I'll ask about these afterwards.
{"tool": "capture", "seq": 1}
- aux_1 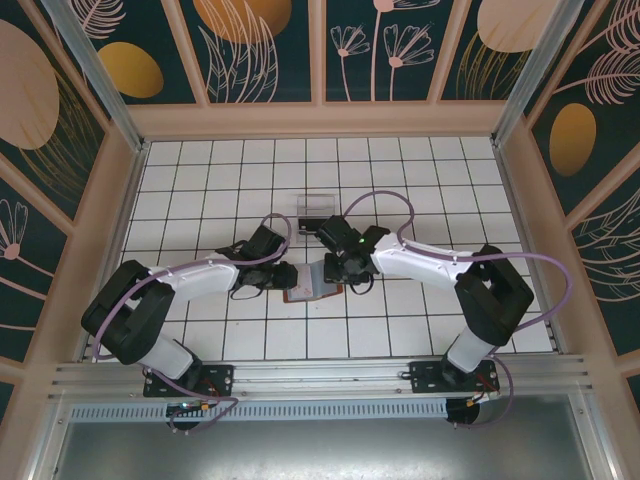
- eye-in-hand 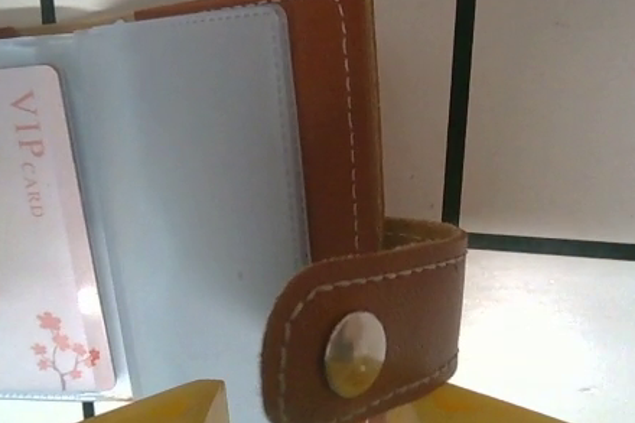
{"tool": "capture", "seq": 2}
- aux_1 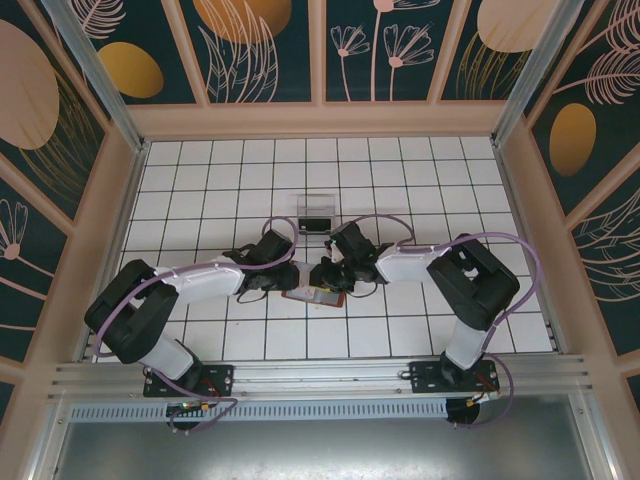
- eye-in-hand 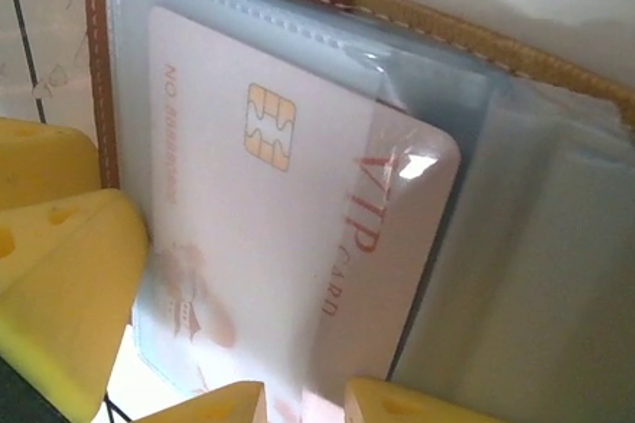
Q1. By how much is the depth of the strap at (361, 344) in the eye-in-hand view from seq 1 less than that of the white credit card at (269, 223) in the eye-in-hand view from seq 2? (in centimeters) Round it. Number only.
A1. 2

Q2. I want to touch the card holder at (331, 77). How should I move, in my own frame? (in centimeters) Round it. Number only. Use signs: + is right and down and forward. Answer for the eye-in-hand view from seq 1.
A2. (0, -5, 3)

